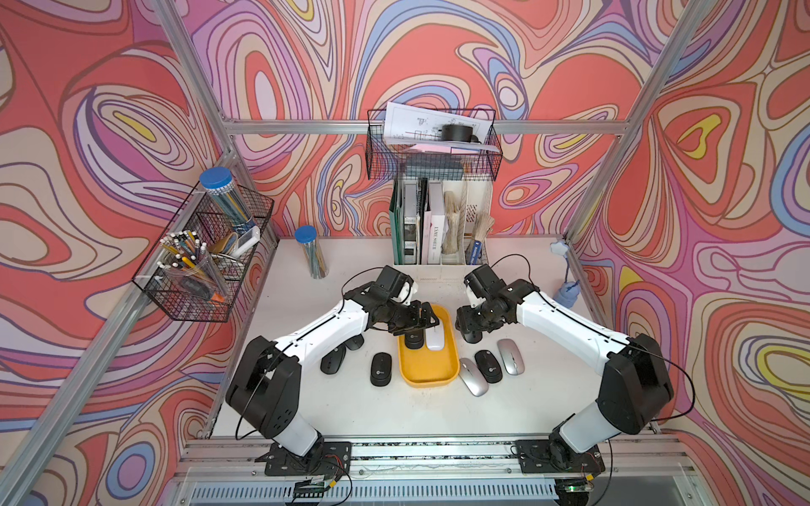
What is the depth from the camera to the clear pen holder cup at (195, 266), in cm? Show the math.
Edge pixels: (183, 284), (207, 247)
Actual span ≈ 9.5 cm
Apparent span = √((207 - 183)² + (284 - 247)²) = 44 px
Focal length ≈ 310 px
Depth = focal length · actual span / apparent span = 310 · 9.5 / 44 = 66.9 cm
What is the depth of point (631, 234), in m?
0.918
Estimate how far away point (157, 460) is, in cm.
68.8
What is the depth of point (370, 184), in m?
1.097
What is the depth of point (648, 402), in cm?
45.5
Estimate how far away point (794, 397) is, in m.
0.538
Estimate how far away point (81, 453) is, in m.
0.528
